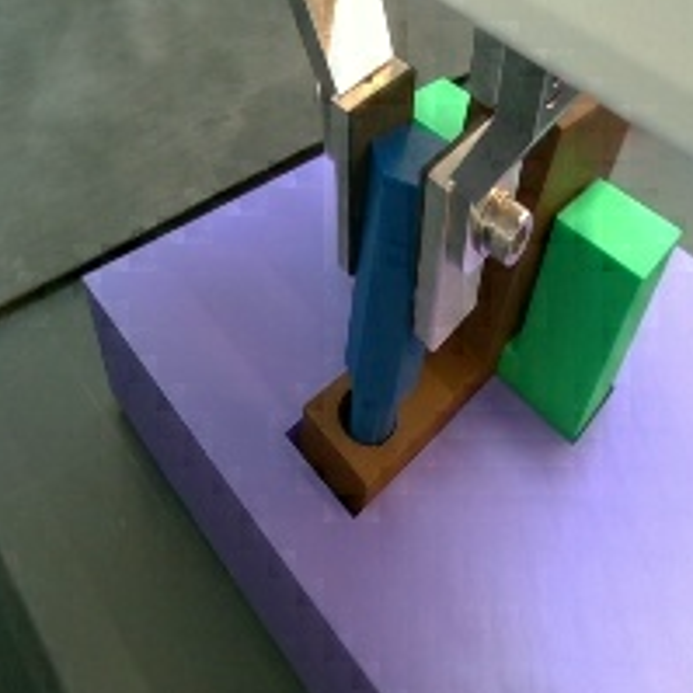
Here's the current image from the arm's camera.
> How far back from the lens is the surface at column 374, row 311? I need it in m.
0.142 m
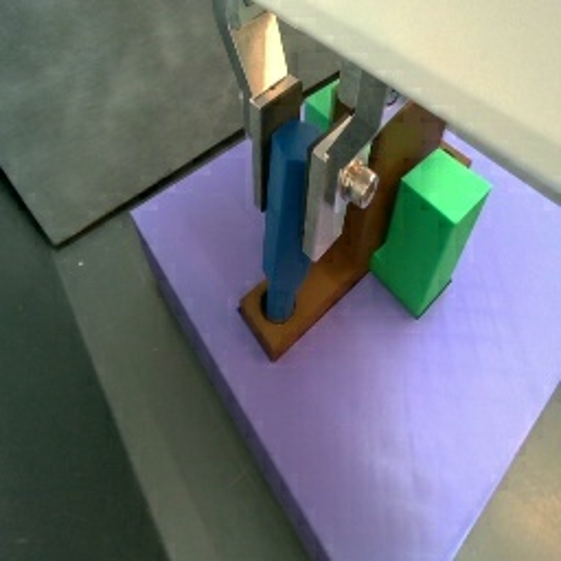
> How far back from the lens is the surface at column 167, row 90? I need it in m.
0.328 m
